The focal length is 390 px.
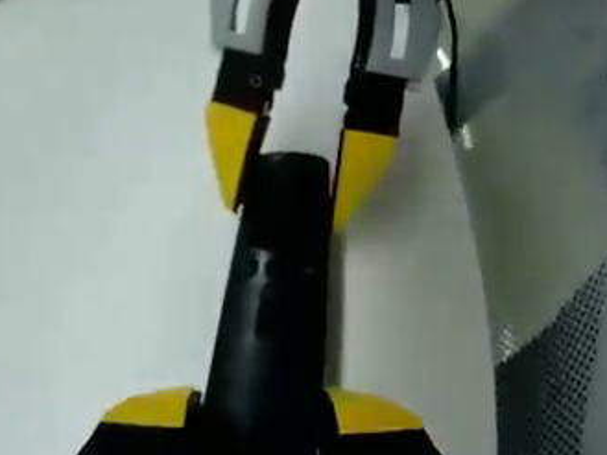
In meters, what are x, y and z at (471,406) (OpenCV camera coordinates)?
(0.074, 0.078, 0.146)

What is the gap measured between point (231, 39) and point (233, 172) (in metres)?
0.055

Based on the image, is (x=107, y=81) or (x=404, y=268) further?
(x=107, y=81)

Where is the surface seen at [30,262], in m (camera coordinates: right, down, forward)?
(-0.136, 0.021, 0.162)

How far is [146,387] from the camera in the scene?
0.457 feet

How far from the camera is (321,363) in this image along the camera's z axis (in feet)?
0.416

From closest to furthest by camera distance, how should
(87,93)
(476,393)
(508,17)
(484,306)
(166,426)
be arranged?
(166,426), (476,393), (484,306), (508,17), (87,93)

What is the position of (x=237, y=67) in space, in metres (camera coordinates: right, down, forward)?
(-0.025, -0.063, 0.142)

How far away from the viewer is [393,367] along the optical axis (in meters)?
0.155

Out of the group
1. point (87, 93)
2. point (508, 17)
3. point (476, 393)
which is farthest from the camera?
point (87, 93)

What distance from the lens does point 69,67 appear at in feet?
0.865

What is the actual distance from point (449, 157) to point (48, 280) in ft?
0.780

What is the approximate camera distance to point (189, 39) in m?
0.295

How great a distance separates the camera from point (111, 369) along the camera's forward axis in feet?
0.463

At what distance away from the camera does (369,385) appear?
15.0 cm

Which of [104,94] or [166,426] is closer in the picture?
[166,426]

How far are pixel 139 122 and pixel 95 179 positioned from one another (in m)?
0.053

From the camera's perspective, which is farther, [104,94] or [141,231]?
[104,94]

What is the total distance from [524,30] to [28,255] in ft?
1.078

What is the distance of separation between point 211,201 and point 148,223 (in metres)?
0.034

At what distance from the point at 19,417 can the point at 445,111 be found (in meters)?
0.322

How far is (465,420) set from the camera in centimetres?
14.2

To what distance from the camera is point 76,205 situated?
0.186 meters
